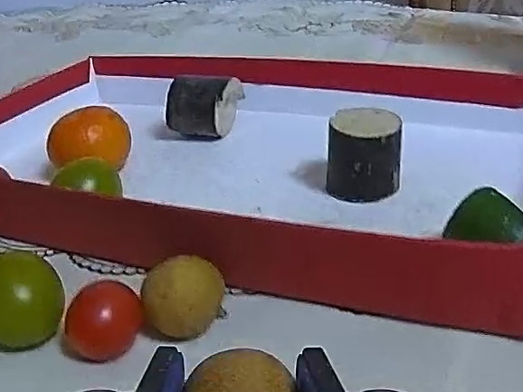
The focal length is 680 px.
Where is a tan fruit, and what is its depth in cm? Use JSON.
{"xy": [184, 297], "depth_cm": 22.1}
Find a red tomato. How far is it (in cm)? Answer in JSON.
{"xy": [104, 320], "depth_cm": 21.4}
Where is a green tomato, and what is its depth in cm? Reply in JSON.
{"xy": [16, 299], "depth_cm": 21.9}
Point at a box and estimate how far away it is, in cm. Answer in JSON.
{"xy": [292, 261], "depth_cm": 23.4}
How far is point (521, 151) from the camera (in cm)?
34.1
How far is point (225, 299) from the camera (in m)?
0.25
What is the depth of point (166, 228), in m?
0.25
